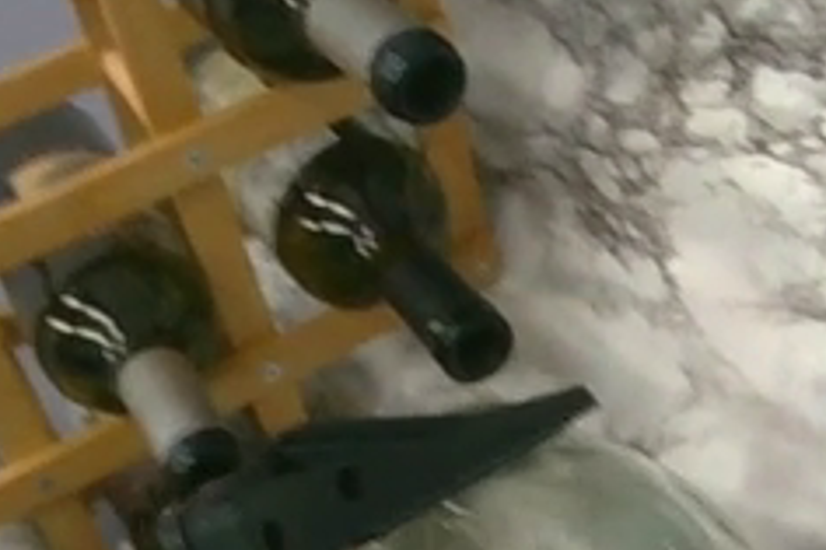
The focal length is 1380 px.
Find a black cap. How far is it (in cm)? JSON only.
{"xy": [414, 82], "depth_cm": 42.0}
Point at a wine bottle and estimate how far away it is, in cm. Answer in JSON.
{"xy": [362, 232], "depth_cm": 54.3}
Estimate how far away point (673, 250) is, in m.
0.548
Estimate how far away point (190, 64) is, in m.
0.531
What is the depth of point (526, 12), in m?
0.652
